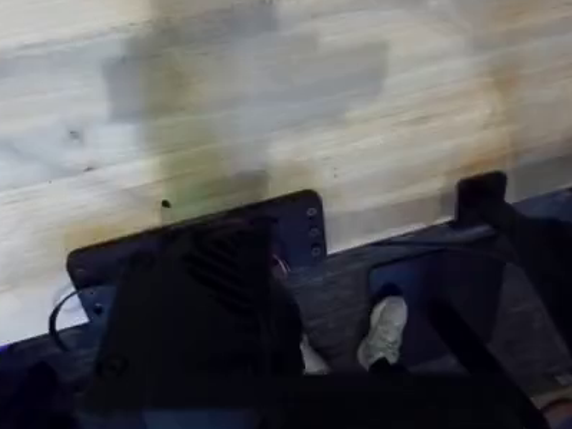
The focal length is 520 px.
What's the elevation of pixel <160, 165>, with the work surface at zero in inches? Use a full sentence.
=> Relative to the work surface, the height of pixel <160, 165> is 0.0 in.
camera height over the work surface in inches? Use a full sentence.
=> The camera is 13.7 in above the work surface.
